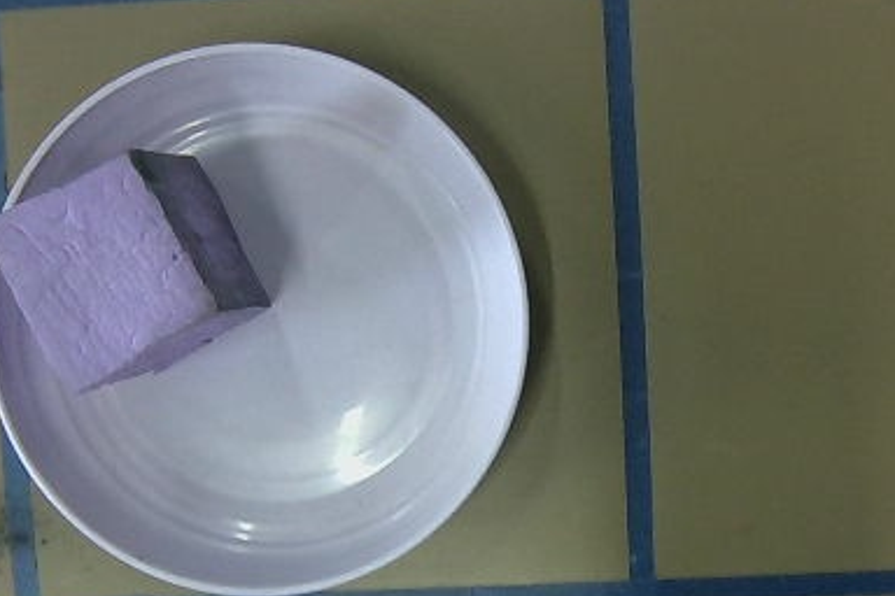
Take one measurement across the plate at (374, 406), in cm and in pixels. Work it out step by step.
Physical span ~ 19.7 cm
Opposite edges: (254, 45), (254, 594)
Span in the image = 594 - 45 = 549 px
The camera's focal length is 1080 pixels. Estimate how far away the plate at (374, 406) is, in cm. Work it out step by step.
Depth = focal length * physical span / span in the image = 1080 * 19.7 / 549 = 38.8 cm
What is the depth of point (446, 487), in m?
0.40
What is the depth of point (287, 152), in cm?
40.2
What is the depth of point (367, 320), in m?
0.41
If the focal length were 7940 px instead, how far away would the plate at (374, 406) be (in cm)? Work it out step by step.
Depth = focal length * physical span / span in the image = 7940 * 19.7 / 549 = 284.9 cm
